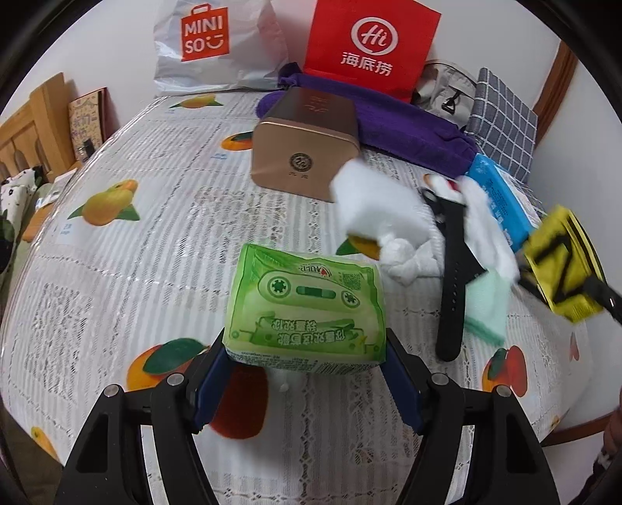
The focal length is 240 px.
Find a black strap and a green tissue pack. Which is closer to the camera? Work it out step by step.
Black strap: at (453, 280), depth ≈ 15.3 cm
Green tissue pack: at (307, 303), depth ≈ 10.1 cm
Depths: 10.1 < 15.3
Closer: green tissue pack
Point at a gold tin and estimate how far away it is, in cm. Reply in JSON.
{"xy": [303, 152], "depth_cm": 16.4}
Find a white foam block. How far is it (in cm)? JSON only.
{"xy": [373, 202], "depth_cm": 15.7}
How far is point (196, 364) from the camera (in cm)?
8.0
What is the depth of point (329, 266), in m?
0.115
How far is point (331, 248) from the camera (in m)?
0.174
